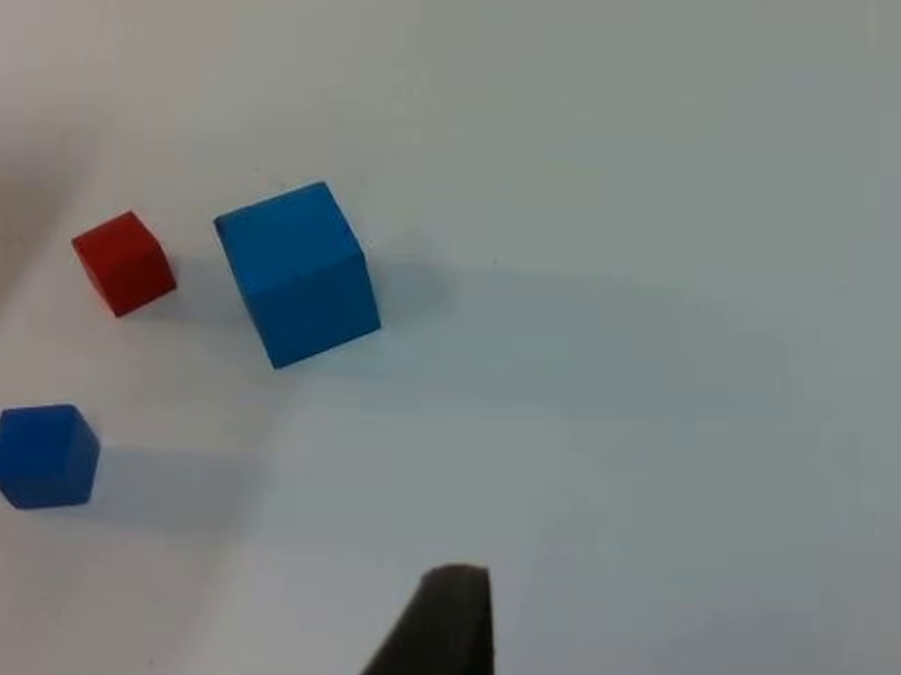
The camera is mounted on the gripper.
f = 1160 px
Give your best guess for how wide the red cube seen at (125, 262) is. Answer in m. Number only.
0.032
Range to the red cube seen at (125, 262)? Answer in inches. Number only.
19.7
